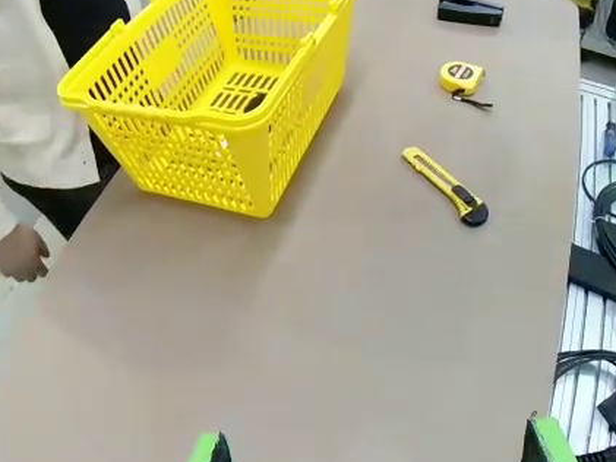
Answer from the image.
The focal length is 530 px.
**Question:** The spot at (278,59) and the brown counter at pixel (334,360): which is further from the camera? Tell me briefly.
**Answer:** the spot at (278,59)

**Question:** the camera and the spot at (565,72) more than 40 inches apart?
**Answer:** No.

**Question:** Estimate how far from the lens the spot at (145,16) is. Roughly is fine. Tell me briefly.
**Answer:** The camera is 24 inches from the spot at (145,16).

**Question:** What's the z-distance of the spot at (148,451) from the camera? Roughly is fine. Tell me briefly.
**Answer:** About 19 inches.

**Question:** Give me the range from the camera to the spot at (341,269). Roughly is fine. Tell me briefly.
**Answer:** 23 inches from the camera.

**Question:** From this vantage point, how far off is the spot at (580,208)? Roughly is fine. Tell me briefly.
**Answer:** It's about 31 inches away.

